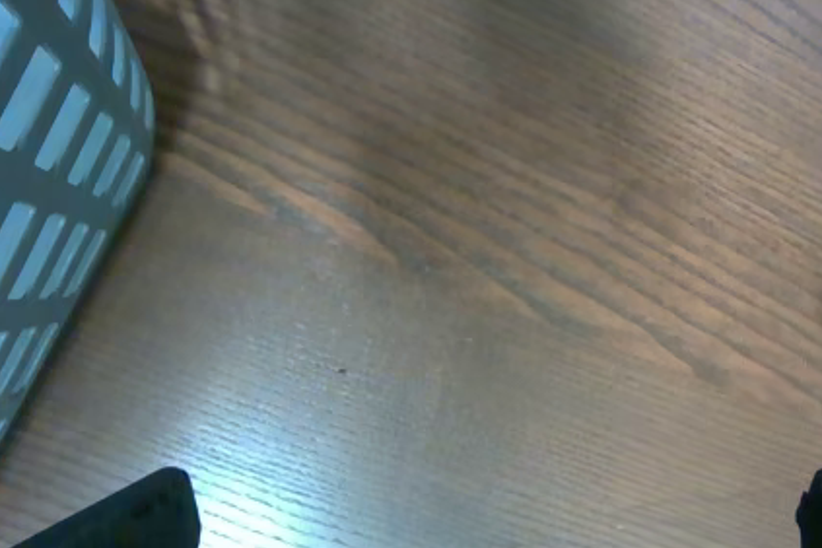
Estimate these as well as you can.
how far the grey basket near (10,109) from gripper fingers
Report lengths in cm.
13.0 centimetres
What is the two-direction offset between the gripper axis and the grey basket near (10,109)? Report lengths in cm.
left 10.3 centimetres, up 4.7 centimetres
